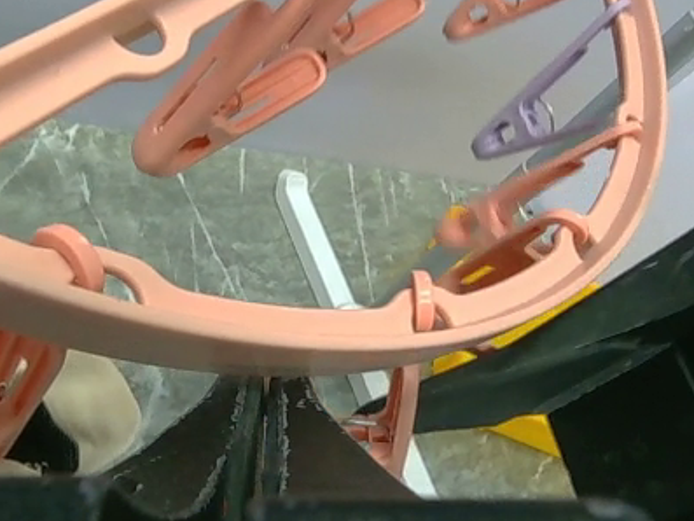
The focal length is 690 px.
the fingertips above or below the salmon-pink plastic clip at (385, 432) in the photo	above
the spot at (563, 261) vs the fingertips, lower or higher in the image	higher
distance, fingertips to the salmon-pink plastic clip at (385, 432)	32 mm
